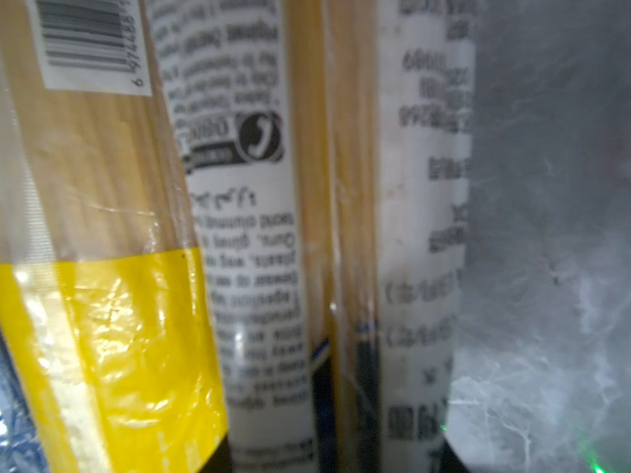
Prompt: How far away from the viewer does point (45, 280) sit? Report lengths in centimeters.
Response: Somewhere near 8.9 cm.

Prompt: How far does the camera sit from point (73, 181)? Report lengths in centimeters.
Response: Estimated at 8.2 cm.

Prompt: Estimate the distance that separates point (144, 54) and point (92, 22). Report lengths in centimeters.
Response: Best guess: 1.2 cm.

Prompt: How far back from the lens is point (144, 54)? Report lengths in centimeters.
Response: 7.9 cm from the camera.

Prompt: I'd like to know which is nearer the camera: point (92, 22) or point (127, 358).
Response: Looks like point (92, 22).

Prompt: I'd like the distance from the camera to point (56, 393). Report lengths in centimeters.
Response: It's about 9.9 cm away.

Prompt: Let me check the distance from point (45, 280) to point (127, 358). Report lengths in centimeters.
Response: My estimate is 3.5 cm.

